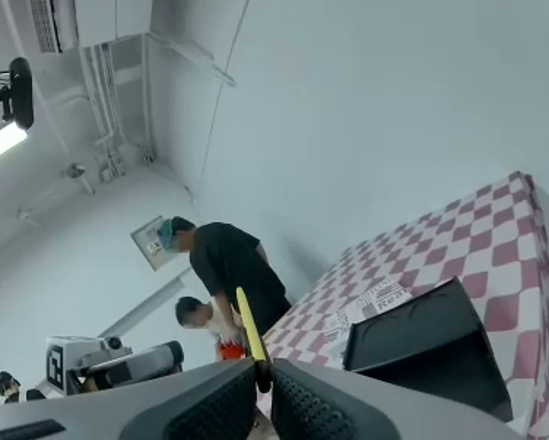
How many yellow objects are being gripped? There is one yellow object in the gripper.
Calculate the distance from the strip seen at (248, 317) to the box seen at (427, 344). roughly 0.320m
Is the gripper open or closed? The gripper is closed on a thin object.
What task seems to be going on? The gripper seems to be holding a thin yellow object near a table with a checkered cloth.
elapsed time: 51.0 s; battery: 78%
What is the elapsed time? The elapsed time is 51.0 s.
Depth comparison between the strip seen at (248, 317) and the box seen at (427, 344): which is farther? the box
